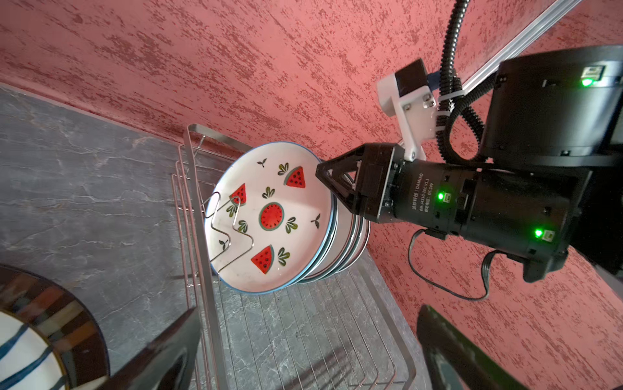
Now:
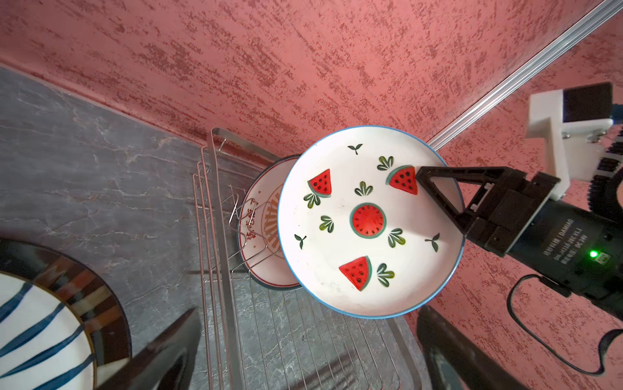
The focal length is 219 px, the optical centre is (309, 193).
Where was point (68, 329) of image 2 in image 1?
[34, 352]
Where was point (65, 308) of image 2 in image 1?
[29, 330]
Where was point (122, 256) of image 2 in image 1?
[96, 266]
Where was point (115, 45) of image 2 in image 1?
[73, 38]
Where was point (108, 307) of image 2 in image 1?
[79, 324]
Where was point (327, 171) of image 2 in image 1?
moved
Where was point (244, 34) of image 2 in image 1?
[217, 23]
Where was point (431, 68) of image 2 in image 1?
[413, 54]
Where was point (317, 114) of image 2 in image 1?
[301, 106]
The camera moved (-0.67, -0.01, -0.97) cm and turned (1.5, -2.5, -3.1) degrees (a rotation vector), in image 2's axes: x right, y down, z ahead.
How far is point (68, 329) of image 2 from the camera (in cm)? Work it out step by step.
In image 1: (34, 352)
Lens distortion: small, but non-square pixels can throw off triangulation
Estimated depth ≈ 17.7 cm
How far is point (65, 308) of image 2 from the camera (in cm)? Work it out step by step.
In image 1: (29, 330)
Lens distortion: small, but non-square pixels can throw off triangulation
Estimated depth ≈ 18.0 cm
